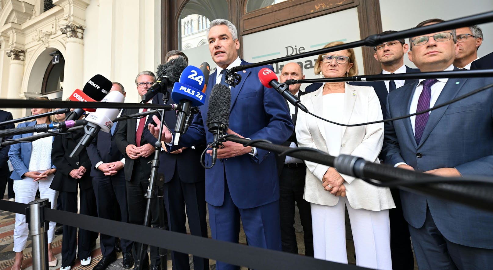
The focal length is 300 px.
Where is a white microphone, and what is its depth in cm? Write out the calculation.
Position in the image: (98, 122)
Edges: (72, 157), (120, 93)
Size in the image = √((120 - 72)² + (157 - 93)²) = 80 px
Real size ≈ 26.9 cm
Depth = focal length · real size / size in the image = 300 · 26.9 / 80 = 100.9 cm
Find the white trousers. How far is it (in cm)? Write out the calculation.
Position in the image: (26, 197)
Edges: (19, 252), (40, 170)
Size in the image = √((40 - 19)² + (252 - 170)²) = 85 px
Real size ≈ 72.8 cm
Depth = focal length · real size / size in the image = 300 · 72.8 / 85 = 256.9 cm
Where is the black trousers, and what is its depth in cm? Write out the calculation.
Position in the image: (140, 208)
Edges: (136, 162), (152, 264)
Size in the image = √((152 - 136)² + (264 - 162)²) = 103 px
Real size ≈ 74.4 cm
Depth = focal length · real size / size in the image = 300 · 74.4 / 103 = 216.7 cm
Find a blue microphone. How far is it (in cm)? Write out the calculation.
Position in the image: (188, 96)
Edges: (175, 144), (196, 66)
Size in the image = √((196 - 175)² + (144 - 66)²) = 81 px
Real size ≈ 27.1 cm
Depth = focal length · real size / size in the image = 300 · 27.1 / 81 = 100.4 cm
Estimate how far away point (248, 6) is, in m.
3.64
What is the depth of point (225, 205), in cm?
145.3
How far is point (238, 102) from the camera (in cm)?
147.6
